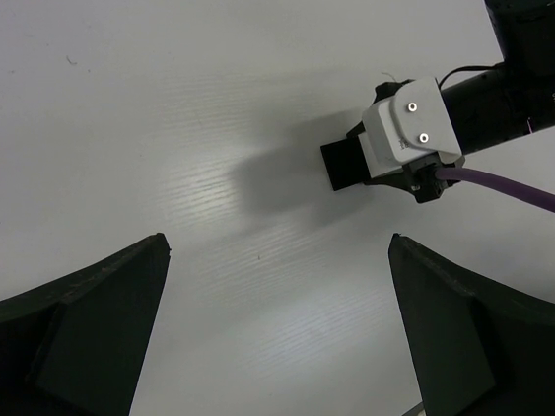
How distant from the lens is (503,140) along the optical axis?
0.284 metres

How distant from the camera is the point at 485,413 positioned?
7.8 cm

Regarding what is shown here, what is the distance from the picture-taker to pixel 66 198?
296mm

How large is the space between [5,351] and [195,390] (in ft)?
0.929

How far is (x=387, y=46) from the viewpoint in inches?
17.05

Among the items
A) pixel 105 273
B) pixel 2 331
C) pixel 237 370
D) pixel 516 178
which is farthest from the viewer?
pixel 516 178

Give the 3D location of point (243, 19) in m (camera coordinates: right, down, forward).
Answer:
(-0.032, -0.180, 0.364)

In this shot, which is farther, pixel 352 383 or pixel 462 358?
pixel 352 383

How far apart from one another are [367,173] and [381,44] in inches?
6.10

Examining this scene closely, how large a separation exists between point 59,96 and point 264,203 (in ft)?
0.608

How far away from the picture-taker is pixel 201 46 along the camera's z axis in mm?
345

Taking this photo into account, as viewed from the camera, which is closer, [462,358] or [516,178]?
[462,358]

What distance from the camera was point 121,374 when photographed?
4.51 inches

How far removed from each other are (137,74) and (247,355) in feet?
0.844

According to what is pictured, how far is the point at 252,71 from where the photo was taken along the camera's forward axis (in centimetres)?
36.3

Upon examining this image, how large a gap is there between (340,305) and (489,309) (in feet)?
1.038

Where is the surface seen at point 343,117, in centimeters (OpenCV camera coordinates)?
(7.0, -9.5, 40.1)

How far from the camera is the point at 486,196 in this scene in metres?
0.480

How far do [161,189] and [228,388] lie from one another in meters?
0.178

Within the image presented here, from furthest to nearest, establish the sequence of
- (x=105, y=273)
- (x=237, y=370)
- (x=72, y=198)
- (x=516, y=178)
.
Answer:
(x=516, y=178) > (x=237, y=370) > (x=72, y=198) > (x=105, y=273)

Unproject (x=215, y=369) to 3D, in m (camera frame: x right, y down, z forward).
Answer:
(-0.052, 0.136, 0.330)

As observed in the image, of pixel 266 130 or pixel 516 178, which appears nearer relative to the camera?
pixel 266 130

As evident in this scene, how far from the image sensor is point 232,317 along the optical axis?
339 mm
